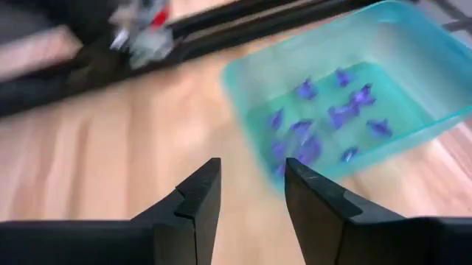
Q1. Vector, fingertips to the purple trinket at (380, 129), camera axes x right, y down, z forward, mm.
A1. [131, -20, 121]

